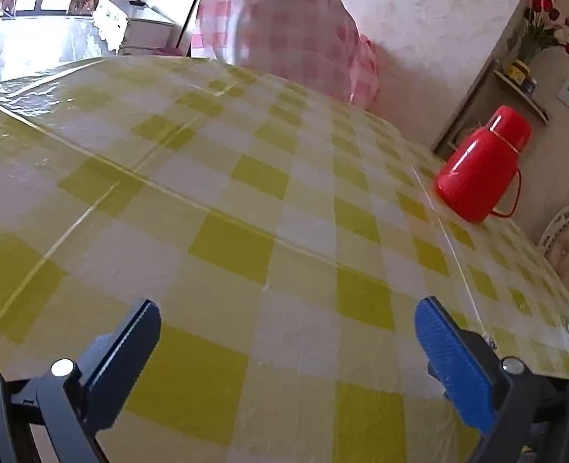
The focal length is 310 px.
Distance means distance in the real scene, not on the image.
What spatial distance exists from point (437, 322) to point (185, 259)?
155 millimetres

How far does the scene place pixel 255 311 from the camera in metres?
0.19

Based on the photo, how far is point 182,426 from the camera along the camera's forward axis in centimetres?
12.0

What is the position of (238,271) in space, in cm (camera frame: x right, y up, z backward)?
(-3.1, -2.7, -20.9)

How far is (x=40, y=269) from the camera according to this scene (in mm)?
136

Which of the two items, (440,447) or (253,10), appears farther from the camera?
(253,10)

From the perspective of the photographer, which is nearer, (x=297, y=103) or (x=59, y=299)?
(x=59, y=299)

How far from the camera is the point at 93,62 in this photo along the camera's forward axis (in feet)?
1.14

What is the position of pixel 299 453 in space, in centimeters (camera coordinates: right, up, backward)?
(0.7, -11.6, -13.2)

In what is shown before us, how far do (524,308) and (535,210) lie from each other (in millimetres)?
1016

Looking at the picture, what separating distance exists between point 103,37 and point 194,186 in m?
3.54

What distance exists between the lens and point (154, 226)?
0.20 meters

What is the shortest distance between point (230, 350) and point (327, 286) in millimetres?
99

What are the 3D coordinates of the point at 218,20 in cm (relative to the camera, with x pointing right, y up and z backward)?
(-22.1, 68.3, -82.8)

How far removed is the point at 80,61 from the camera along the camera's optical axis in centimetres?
33.4

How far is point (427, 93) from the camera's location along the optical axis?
103.5 cm

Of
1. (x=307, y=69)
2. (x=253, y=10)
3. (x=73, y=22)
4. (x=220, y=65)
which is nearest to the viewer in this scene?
(x=220, y=65)

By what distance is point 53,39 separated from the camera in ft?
7.00

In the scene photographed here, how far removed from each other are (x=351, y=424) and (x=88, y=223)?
0.21 m

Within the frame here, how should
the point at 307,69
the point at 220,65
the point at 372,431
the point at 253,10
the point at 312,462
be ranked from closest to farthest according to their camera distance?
the point at 312,462 < the point at 372,431 < the point at 220,65 < the point at 253,10 < the point at 307,69

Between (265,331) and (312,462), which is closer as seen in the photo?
(312,462)

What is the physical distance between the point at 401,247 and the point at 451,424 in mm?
203

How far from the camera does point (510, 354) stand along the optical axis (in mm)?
276
